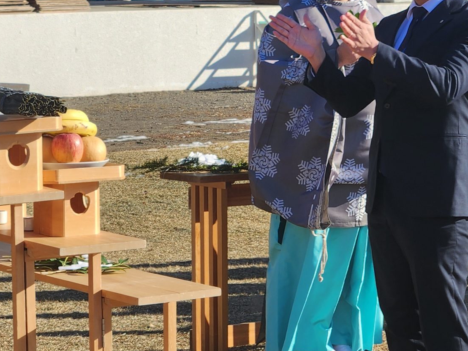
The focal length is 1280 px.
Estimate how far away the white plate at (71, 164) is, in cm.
392.6
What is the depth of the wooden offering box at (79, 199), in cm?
397.7
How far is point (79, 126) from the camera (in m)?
4.188
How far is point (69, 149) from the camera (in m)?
3.980
